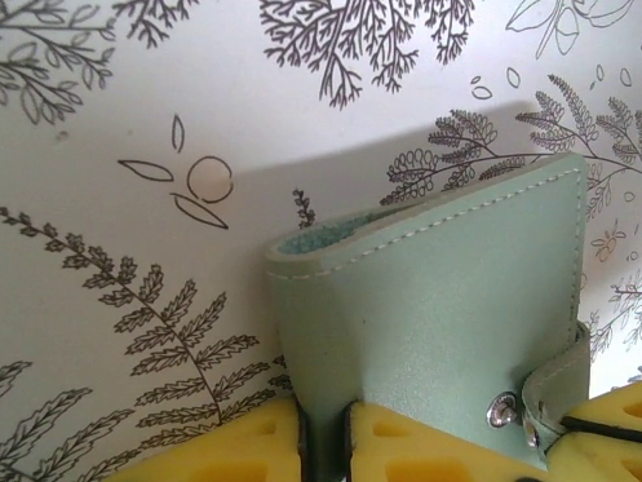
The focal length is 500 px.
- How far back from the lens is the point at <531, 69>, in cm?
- 11.2 cm
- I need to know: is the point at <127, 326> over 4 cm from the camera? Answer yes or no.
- Yes
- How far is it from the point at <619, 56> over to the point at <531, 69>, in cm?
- 3.7 cm
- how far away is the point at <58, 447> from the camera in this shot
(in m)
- 0.074 m
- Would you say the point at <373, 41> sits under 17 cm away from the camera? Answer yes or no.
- Yes
